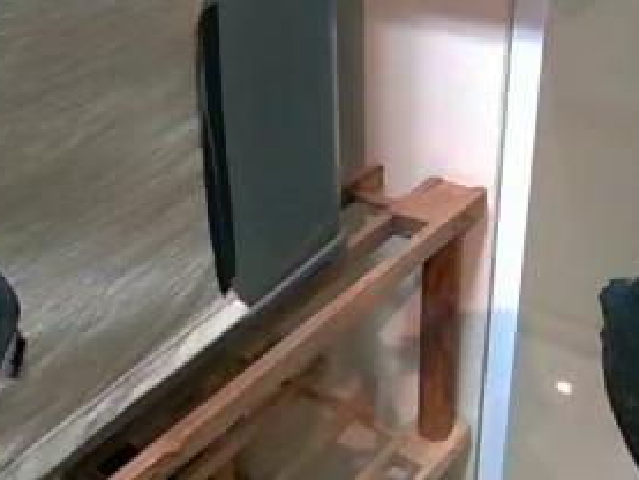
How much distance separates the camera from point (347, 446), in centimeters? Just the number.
64.0
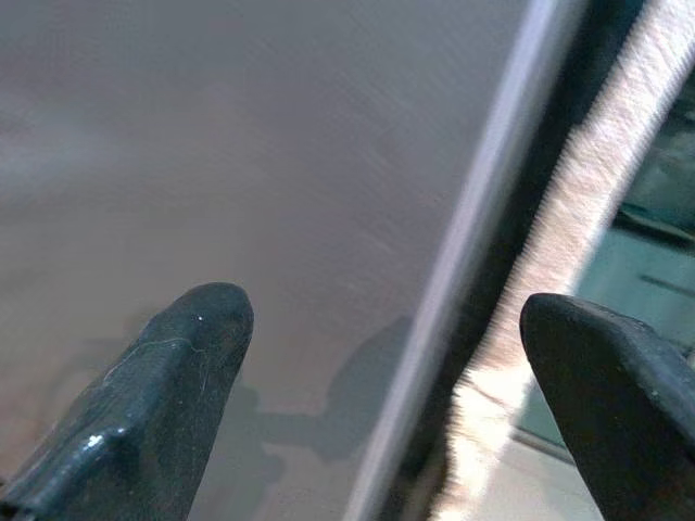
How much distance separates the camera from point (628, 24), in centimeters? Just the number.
11.9
